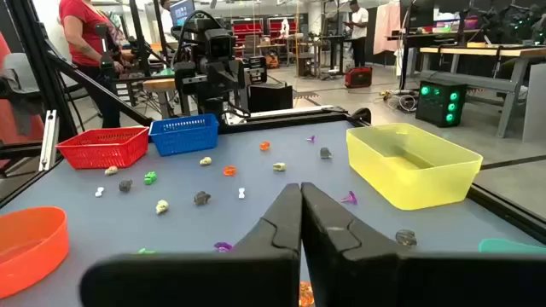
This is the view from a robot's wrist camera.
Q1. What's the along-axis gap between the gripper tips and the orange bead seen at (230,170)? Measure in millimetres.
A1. 370 mm

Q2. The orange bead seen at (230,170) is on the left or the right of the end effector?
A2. Left

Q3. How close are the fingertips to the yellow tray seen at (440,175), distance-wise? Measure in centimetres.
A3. 33.4 cm

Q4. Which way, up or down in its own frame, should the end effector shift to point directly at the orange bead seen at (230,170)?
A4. Down

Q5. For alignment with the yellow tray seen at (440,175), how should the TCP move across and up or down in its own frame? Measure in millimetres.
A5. Right: 213 mm / down: 100 mm

